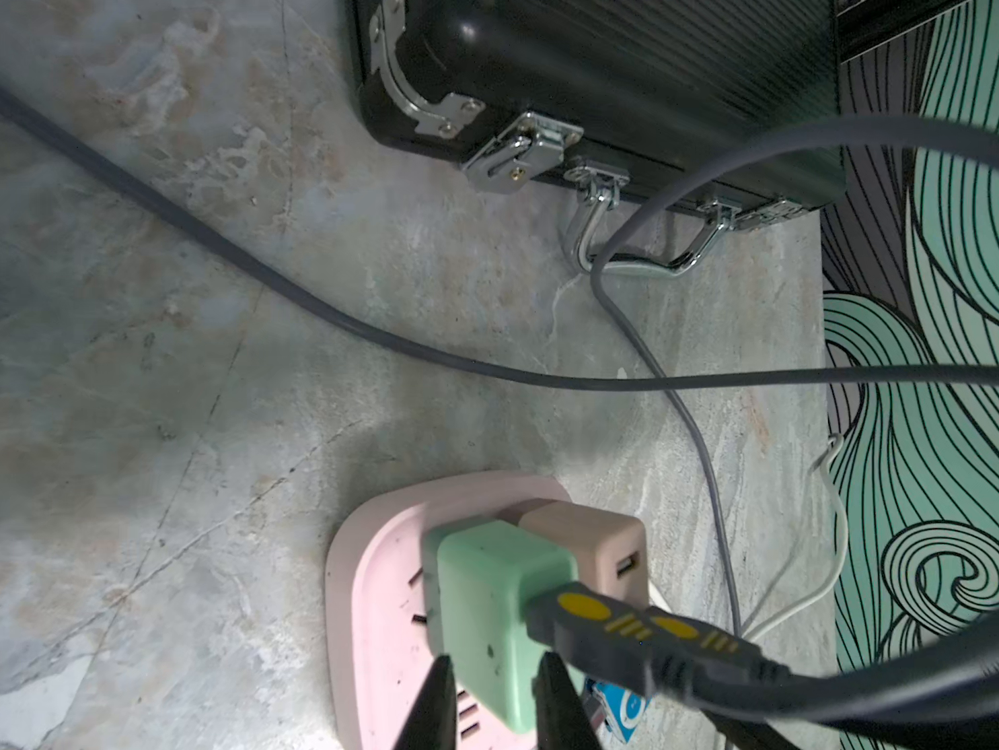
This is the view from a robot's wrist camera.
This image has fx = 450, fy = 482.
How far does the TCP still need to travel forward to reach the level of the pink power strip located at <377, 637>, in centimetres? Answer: The gripper's remaining advance to be level with the pink power strip located at <377, 637> is 3.1 centimetres.
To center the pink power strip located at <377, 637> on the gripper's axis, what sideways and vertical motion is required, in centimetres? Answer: In gripper coordinates, pointing the fingers straight at the pink power strip located at <377, 637> calls for a shift of 3.6 centimetres to the left and 3.0 centimetres down.
